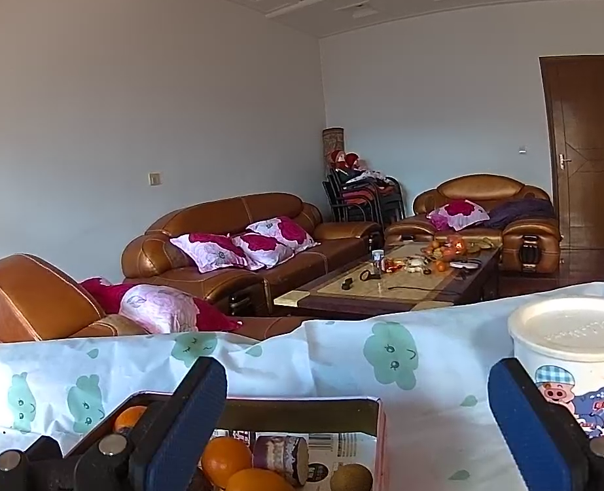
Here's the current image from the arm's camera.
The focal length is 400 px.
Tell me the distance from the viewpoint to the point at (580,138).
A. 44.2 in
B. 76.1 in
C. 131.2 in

C. 131.2 in

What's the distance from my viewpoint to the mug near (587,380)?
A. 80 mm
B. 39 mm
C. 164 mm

C. 164 mm

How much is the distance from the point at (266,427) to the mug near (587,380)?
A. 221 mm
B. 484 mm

A. 221 mm

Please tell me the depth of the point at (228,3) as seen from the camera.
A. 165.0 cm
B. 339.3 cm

B. 339.3 cm

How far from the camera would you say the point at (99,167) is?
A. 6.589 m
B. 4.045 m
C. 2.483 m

C. 2.483 m

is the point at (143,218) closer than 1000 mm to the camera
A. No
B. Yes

A. No

